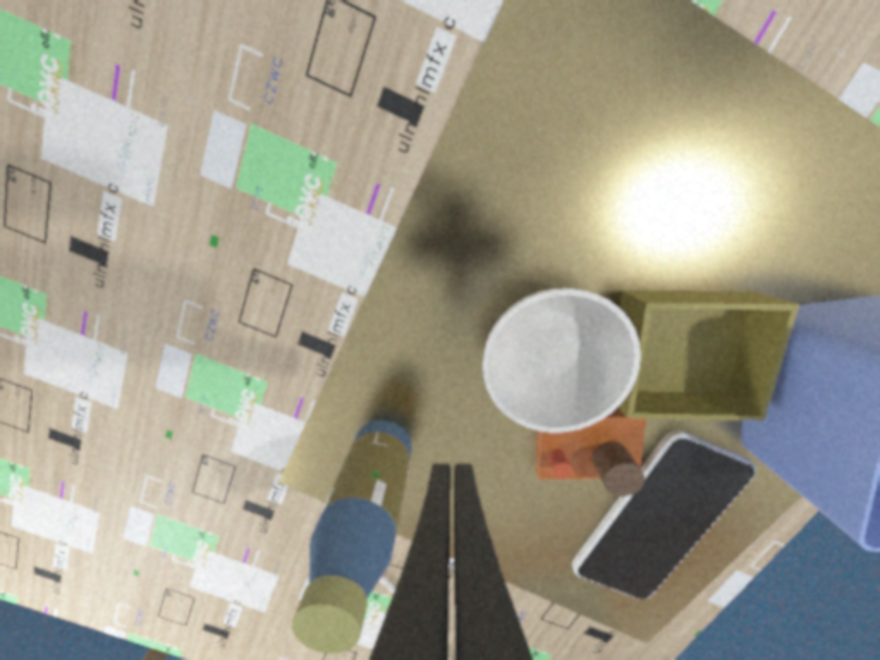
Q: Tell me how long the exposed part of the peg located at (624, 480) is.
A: ~24 mm
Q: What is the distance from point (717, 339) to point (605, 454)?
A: ~104 mm
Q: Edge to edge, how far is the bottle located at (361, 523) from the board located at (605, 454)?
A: ~92 mm
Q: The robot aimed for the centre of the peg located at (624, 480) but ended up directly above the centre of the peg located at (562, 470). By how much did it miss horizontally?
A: ~37 mm
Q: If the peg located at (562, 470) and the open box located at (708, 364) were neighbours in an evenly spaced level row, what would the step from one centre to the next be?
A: ~110 mm
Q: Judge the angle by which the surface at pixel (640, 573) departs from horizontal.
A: ~0°
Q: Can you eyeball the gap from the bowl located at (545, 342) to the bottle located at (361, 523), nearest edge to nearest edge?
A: ~76 mm
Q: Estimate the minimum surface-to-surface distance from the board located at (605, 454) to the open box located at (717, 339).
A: ~11 mm
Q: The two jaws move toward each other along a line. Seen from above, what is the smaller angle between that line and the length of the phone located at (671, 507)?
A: ~66°
